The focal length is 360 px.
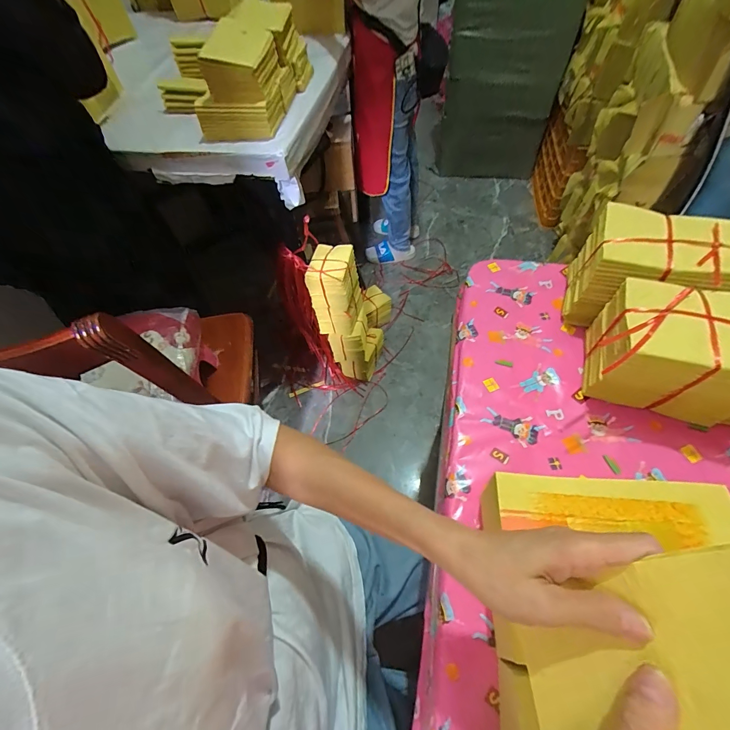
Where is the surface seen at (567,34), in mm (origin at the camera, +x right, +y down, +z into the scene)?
(767, -1249, 1346)

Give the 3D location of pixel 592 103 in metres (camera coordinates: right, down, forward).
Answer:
(0.816, -0.935, 1.275)

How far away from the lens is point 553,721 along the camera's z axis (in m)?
0.23

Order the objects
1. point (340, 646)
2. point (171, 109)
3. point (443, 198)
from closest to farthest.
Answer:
point (340, 646) → point (171, 109) → point (443, 198)

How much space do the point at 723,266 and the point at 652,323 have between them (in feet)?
0.42

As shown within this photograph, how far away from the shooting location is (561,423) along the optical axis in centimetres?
49.3

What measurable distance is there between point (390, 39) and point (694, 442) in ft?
4.14

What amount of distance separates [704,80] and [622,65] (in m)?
0.44

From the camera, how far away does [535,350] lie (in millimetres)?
556

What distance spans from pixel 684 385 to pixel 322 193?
1.15m

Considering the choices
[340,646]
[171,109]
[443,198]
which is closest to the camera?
[340,646]

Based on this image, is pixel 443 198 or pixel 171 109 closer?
pixel 171 109

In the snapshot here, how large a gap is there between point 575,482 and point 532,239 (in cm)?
161.5

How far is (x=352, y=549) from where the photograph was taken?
0.56m

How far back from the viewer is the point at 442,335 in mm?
1457

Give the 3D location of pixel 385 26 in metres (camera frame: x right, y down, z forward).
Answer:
(0.059, -0.971, 1.020)

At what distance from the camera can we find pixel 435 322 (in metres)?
1.49

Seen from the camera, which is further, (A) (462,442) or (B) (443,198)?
(B) (443,198)

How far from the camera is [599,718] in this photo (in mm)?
212

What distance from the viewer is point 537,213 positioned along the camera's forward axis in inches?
70.87

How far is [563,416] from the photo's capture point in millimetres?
498

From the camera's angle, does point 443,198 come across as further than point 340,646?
Yes

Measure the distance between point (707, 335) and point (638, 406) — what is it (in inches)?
5.03
